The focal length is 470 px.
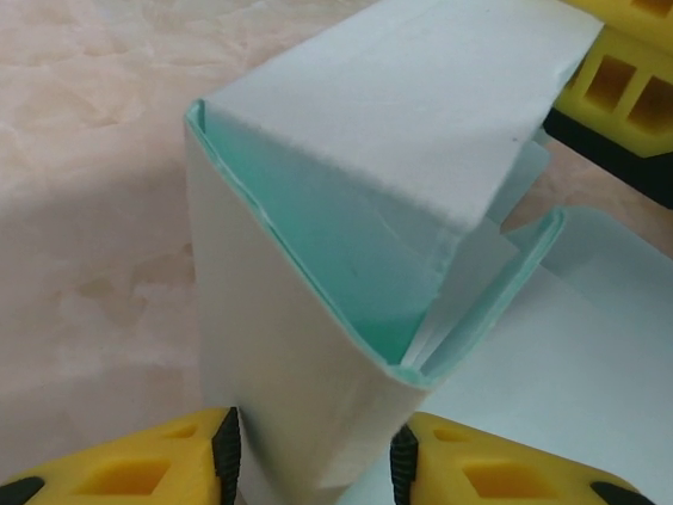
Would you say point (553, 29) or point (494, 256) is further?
point (494, 256)

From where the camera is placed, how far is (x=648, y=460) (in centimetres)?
17.1

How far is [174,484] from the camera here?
2.39 inches

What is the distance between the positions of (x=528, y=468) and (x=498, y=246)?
0.15 m

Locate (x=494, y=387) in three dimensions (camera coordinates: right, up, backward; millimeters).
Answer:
(56, -48, -168)

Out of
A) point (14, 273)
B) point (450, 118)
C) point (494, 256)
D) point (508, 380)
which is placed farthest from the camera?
point (494, 256)

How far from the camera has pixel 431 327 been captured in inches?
6.84

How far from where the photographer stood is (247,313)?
0.07 metres

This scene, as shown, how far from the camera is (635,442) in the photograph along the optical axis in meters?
0.17

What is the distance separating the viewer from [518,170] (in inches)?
9.81

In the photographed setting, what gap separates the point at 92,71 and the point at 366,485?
194 millimetres

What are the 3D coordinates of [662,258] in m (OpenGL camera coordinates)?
(0.165, -0.003, -0.244)

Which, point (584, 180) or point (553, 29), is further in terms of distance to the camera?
point (584, 180)

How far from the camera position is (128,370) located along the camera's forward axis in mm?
132

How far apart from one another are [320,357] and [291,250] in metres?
0.01

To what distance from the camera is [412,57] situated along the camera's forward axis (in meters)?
0.07

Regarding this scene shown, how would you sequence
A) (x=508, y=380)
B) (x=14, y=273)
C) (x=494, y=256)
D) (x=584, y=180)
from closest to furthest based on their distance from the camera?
1. (x=14, y=273)
2. (x=508, y=380)
3. (x=494, y=256)
4. (x=584, y=180)

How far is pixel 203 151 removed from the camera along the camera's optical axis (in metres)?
0.06

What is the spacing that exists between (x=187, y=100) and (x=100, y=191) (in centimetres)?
6.3

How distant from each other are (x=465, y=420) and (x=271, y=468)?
86 millimetres

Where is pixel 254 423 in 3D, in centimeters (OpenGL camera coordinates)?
(-1.6, -3.3, -8.9)

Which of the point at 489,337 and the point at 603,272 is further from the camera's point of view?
the point at 603,272
